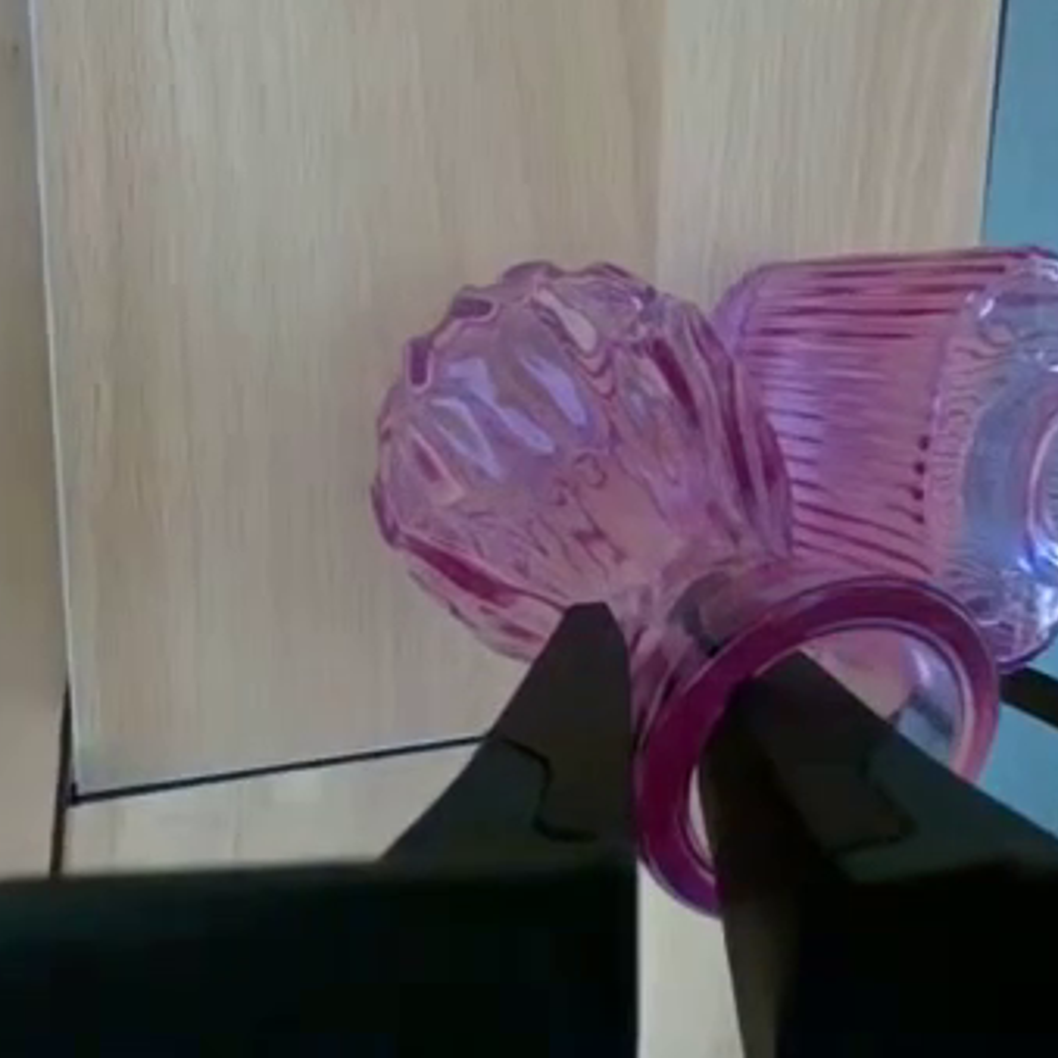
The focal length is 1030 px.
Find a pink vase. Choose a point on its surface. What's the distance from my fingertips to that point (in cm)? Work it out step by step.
Where the fingertips would meet: pixel (648, 674), depth ≈ 10.9 cm
Pink vase: pixel (975, 447), depth ≈ 15.9 cm
Forward = object depth - fingertip depth = 15.9 - 10.9 = 5.0 cm
Right of the fingertips ≈ 5.6 cm
Down from the fingertips ≈ -2.7 cm
Distance = √(forward² + right² + down²) = √(5.0² + 5.6² + (-2.7)²) = 8.0 cm
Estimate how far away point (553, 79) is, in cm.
18.9
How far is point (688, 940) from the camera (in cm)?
28.5
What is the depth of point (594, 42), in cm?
19.1
